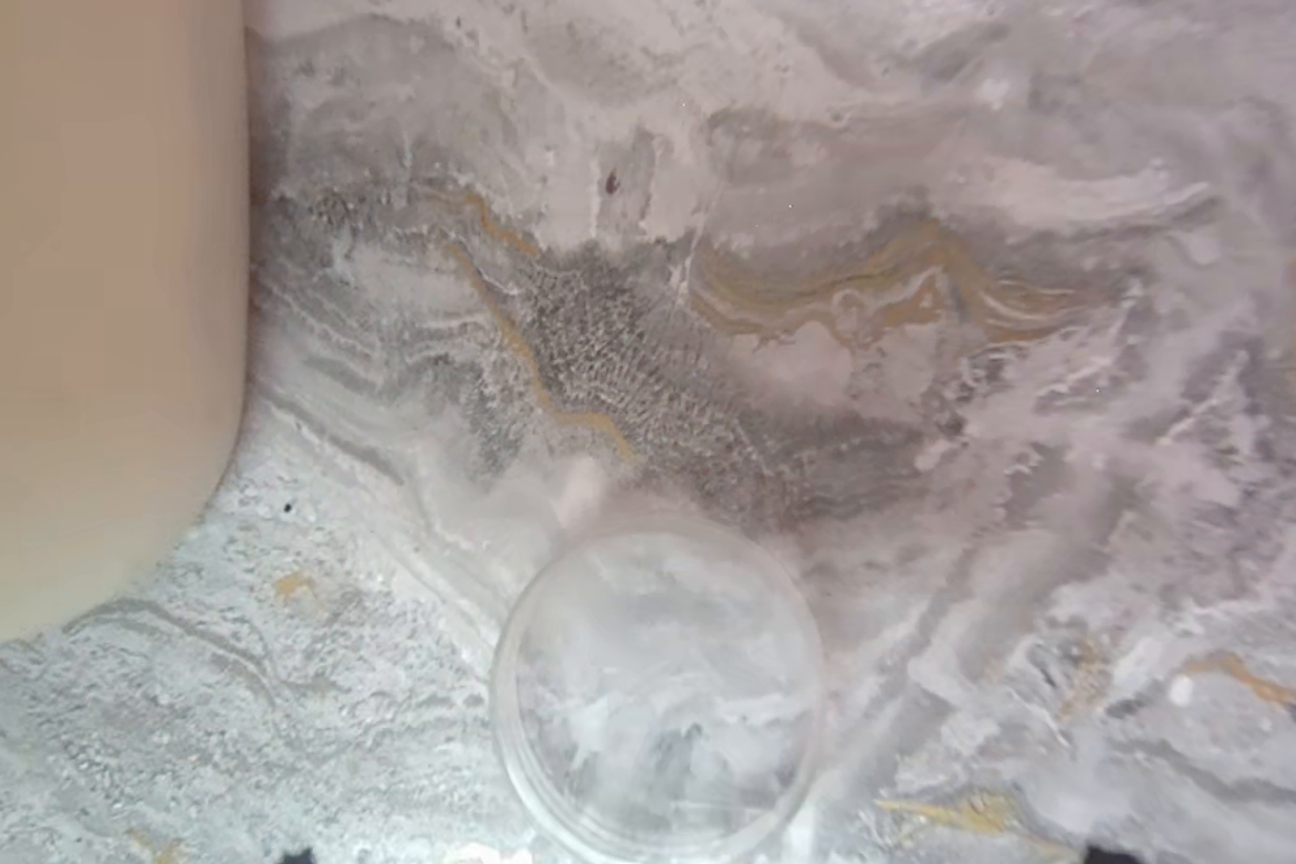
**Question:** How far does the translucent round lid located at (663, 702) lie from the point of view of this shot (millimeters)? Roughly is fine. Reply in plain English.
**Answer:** The translucent round lid located at (663, 702) appears at a camera distance of 182 millimeters.

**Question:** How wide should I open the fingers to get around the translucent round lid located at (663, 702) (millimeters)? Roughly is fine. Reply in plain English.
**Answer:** A grasp on the translucent round lid located at (663, 702) requires a jaw opening of about 69 millimeters.

